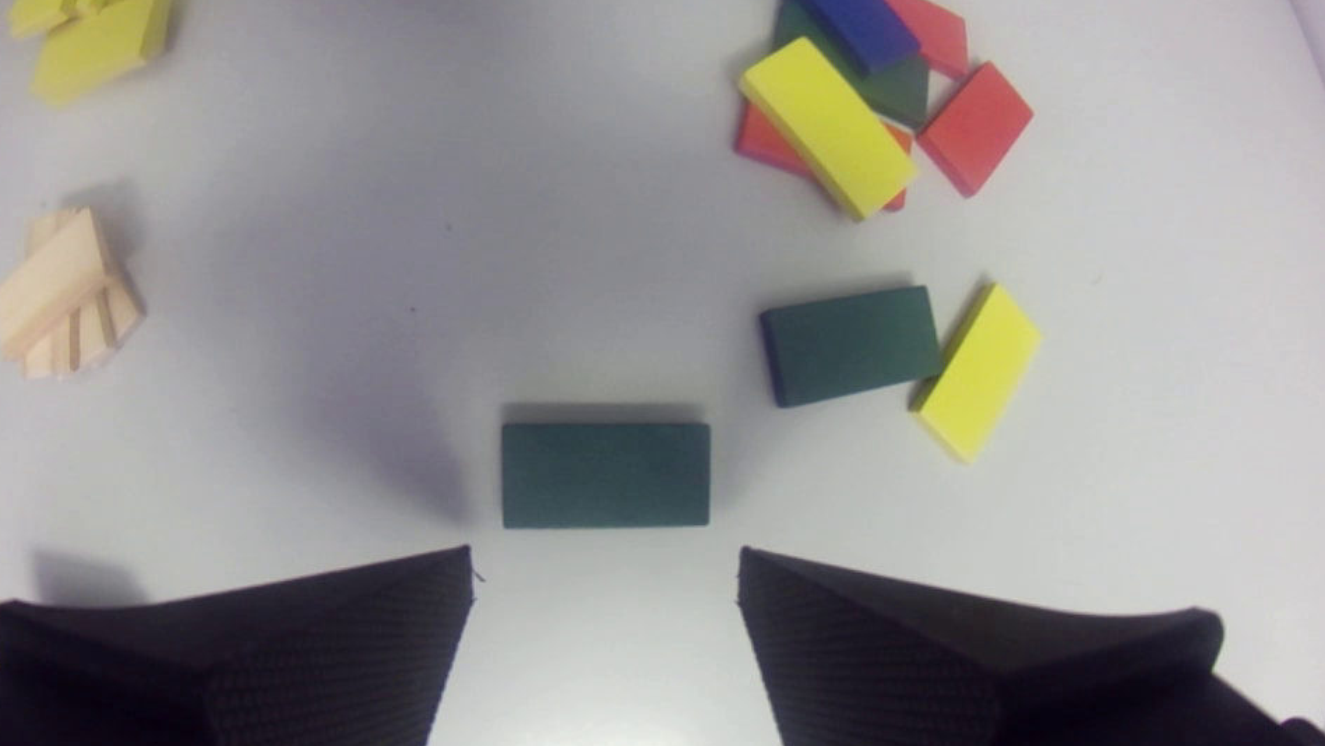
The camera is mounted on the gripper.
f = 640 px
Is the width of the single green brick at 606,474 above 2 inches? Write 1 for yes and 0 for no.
0
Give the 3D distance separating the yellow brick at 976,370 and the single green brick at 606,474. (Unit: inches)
3.6 inches.
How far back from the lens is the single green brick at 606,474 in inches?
5.0 inches.
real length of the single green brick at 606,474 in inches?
1.6 inches.
